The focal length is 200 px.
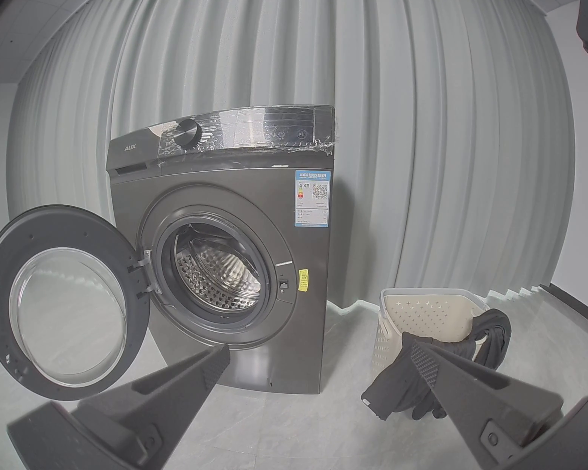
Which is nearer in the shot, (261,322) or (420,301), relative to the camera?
(261,322)

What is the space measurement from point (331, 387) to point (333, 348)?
0.660 ft

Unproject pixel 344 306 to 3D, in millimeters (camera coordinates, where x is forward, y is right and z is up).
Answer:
(1055, 288, -417)

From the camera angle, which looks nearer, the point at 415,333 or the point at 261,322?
the point at 261,322

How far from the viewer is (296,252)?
41.1cm

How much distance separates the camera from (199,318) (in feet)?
1.67

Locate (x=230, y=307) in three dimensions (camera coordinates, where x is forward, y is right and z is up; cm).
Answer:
(59.0, -20.9, -22.8)

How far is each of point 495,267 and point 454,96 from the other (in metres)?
1.10

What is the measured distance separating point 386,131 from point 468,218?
70.2 cm

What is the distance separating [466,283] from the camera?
3.029ft

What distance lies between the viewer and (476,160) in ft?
2.57

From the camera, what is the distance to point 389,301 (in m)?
0.61

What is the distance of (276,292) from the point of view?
45.0 centimetres

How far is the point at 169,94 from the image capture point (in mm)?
811

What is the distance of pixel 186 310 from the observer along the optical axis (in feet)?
1.66

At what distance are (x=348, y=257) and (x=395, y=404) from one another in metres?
0.68

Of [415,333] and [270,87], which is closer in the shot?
[415,333]
